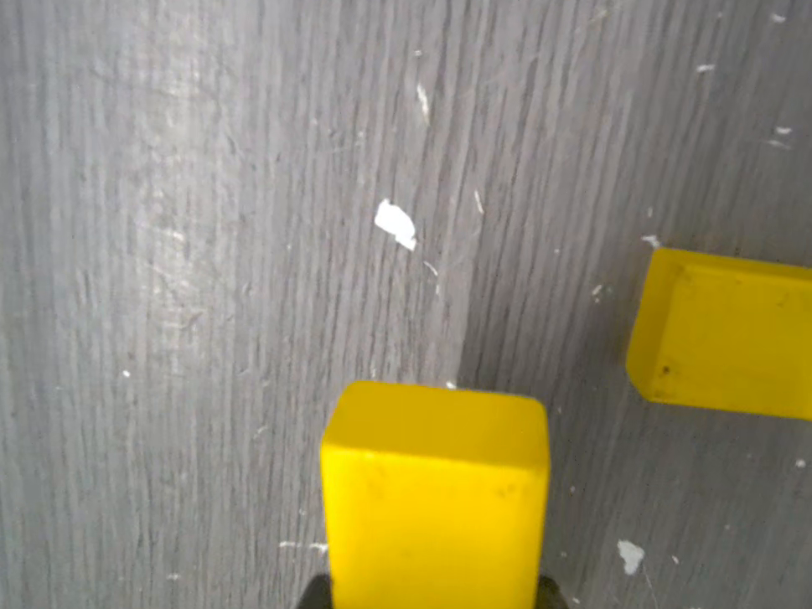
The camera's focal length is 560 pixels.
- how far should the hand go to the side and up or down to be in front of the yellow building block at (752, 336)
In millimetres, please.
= 58 to the right / 27 up
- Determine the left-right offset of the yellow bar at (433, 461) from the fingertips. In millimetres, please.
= 4 to the left
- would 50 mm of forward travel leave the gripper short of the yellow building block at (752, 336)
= nope
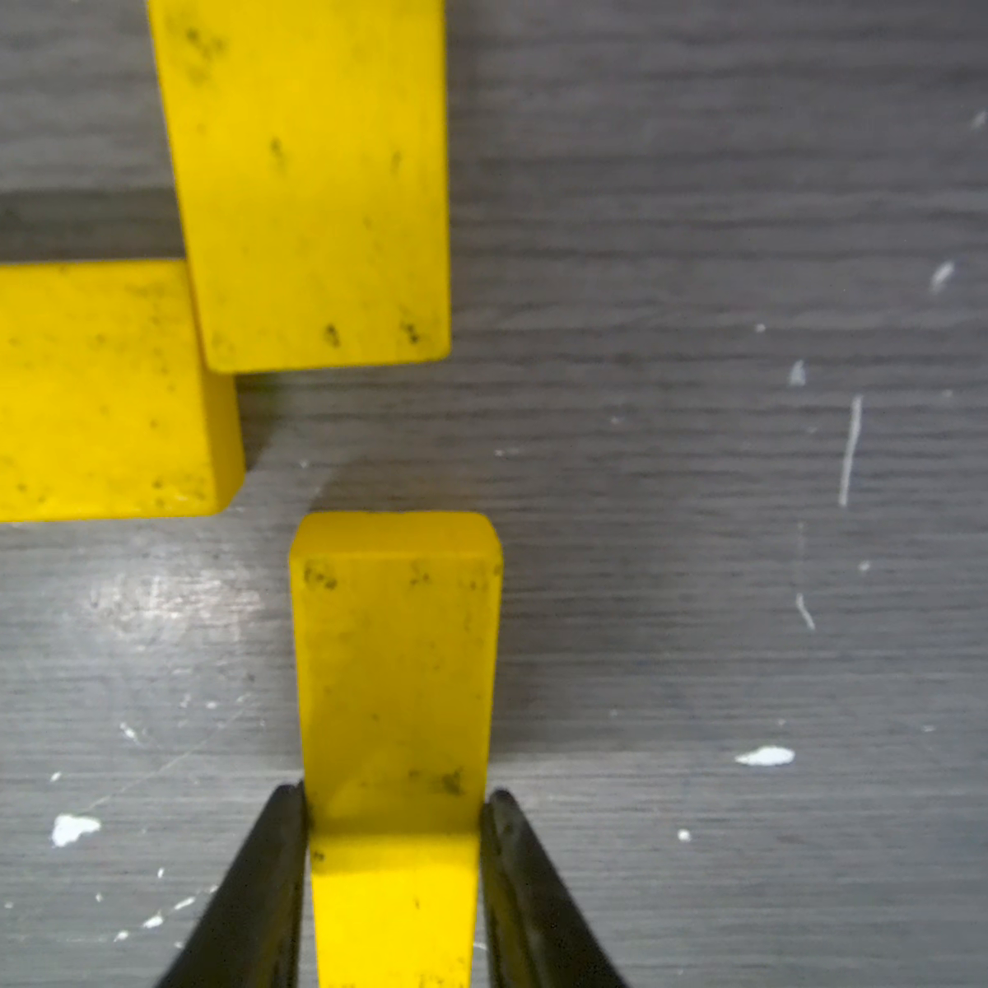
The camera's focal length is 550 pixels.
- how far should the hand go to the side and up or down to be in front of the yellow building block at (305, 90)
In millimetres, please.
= 12 to the left / 97 up
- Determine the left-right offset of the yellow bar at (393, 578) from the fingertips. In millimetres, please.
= 4 to the left
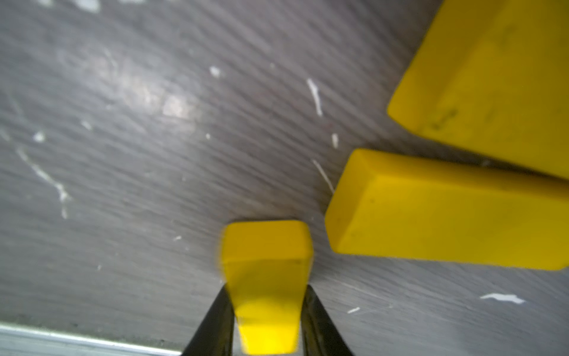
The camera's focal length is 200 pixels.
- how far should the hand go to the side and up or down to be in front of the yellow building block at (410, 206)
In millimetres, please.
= 34 to the right / 59 up
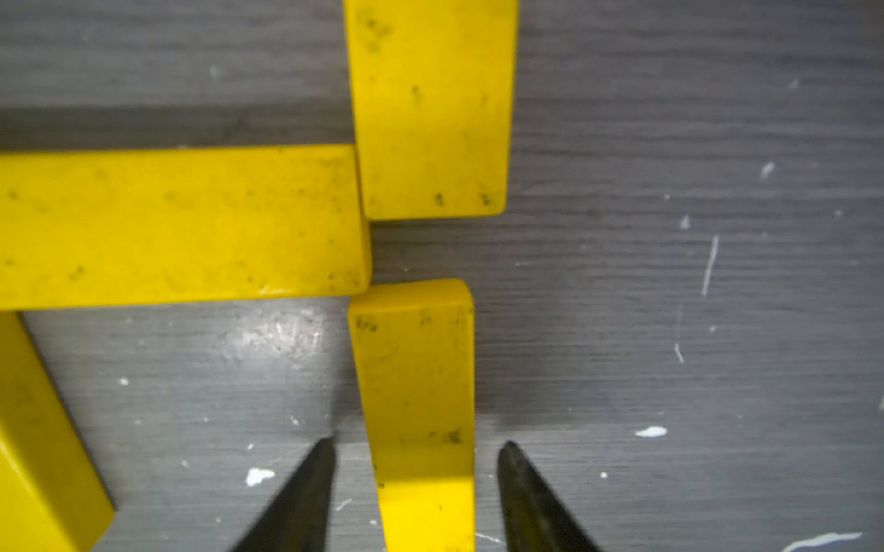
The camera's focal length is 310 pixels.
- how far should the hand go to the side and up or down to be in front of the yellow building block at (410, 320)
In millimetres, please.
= 5 to the left / 49 up
